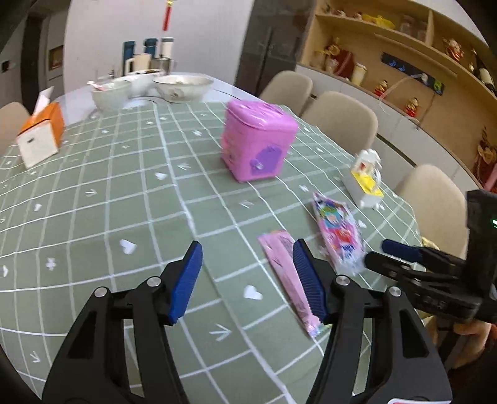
Input: 3 inches wide hole, the pink lidded bin pass or not
[A] No
[B] Yes
Output: [A]
Input: Please compute the straight-line distance between the pink lidded bin near column 256, row 143 and the long pale pink wrapper near column 287, row 276.
[A] 5.8 inches
[B] 11.2 inches
[C] 41.8 inches
[D] 21.6 inches
Output: [A]
